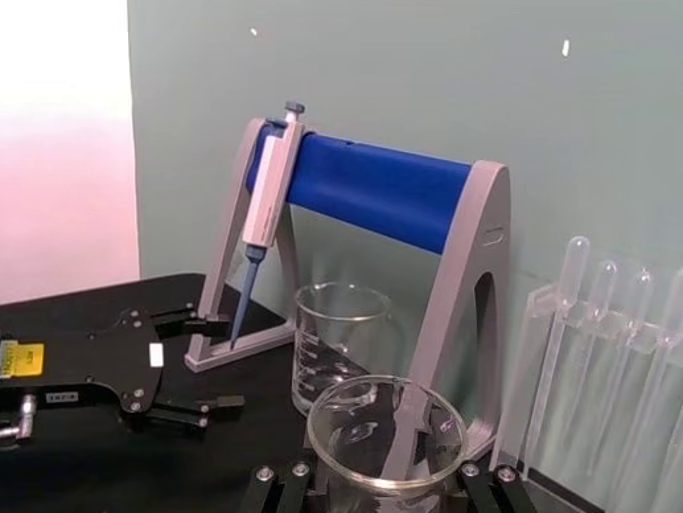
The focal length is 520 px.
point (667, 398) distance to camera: 0.374 metres
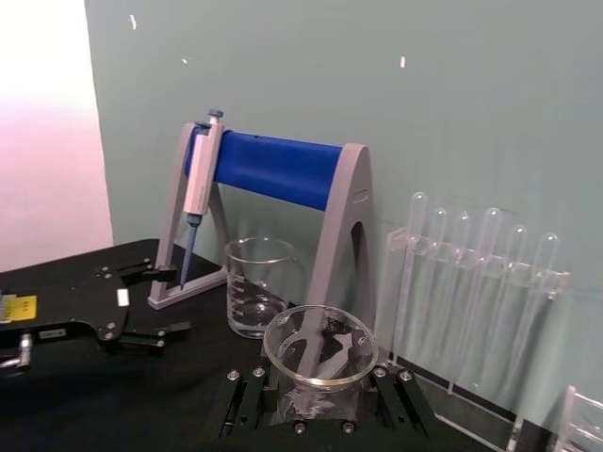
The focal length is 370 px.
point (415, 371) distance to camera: 0.457 metres
